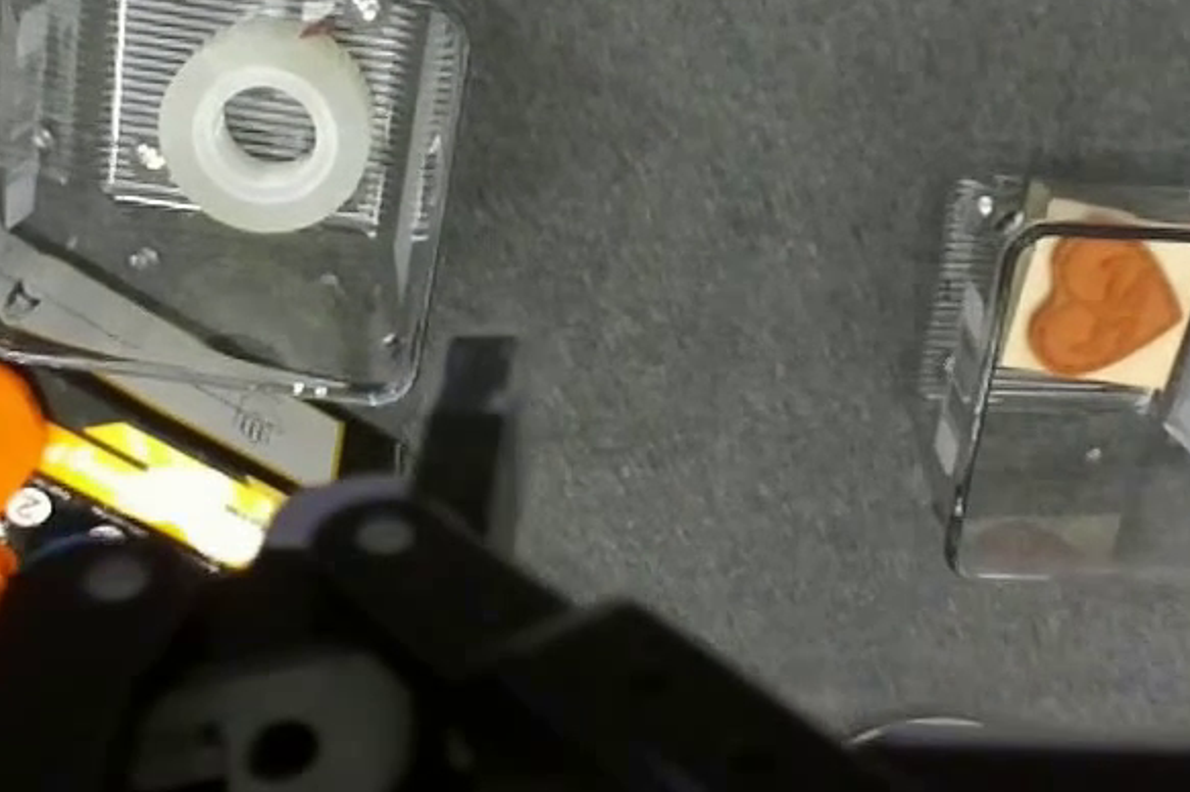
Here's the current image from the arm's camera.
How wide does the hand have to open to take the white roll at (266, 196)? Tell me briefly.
Looks like 5.4 cm.
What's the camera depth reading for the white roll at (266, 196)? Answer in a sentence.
Its depth is about 39.8 cm.
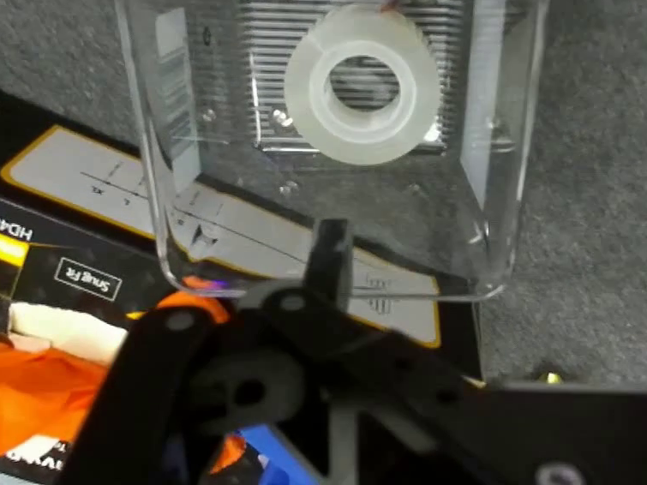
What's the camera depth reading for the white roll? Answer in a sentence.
Its depth is about 22.8 cm.
